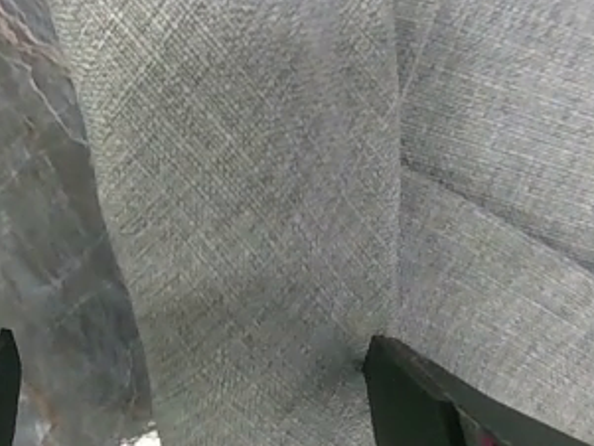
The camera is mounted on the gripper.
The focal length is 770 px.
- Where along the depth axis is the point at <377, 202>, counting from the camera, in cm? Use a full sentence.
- The estimated depth of the point at <377, 202> from the camera is 14.6 cm.
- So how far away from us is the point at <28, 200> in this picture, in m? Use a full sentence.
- The point at <28, 200> has a depth from the camera of 0.148 m.
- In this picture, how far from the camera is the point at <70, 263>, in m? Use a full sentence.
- The camera sees the point at <70, 263> at a depth of 0.154 m.
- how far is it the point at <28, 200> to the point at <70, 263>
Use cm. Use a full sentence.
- The real-world distance between the point at <28, 200> and the point at <70, 263> is approximately 1.6 cm.
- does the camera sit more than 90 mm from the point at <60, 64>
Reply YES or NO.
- YES
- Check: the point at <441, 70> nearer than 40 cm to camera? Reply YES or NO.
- YES
